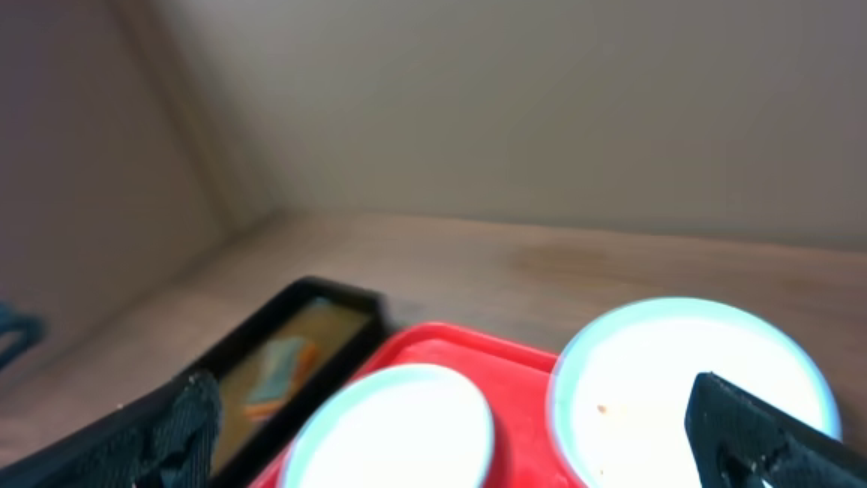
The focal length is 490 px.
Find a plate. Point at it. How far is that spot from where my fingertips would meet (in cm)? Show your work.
Where the fingertips would meet: at (453, 394), depth ≈ 9.5 cm
Plate: at (633, 359), depth ≈ 41.2 cm
Forward = object depth - fingertip depth = 41.2 - 9.5 = 31.7 cm
Right of the fingertips ≈ 15.2 cm
Down from the fingertips ≈ 8.7 cm
Distance = √(forward² + right² + down²) = √(31.7² + 15.2² + 8.7²) = 36.2 cm
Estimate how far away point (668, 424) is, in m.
0.37
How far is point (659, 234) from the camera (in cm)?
59.2
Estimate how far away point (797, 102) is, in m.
0.45
